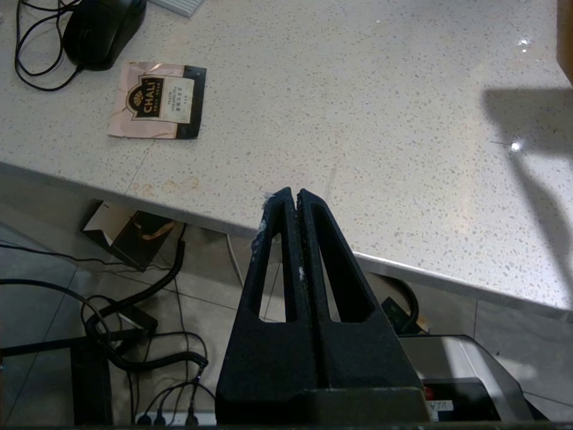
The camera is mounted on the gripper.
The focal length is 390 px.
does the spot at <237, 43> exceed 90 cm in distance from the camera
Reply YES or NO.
NO
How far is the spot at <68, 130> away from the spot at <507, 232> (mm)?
That's roughly 436 mm.
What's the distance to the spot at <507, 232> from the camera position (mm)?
Approximately 370 mm.
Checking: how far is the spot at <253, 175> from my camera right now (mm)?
The depth is 376 mm.
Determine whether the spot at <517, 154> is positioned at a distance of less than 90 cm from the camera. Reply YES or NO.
YES
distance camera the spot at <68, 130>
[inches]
The camera is 15.0 in from the spot at <68, 130>.
